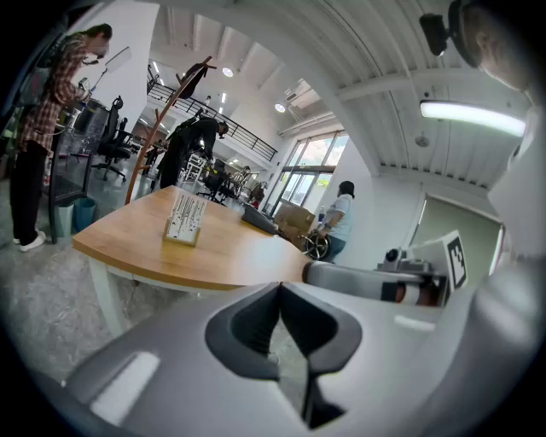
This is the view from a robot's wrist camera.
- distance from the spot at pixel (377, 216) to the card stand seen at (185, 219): 2.8 m
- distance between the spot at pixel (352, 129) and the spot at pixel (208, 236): 2.4 m
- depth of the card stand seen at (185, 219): 0.3 m
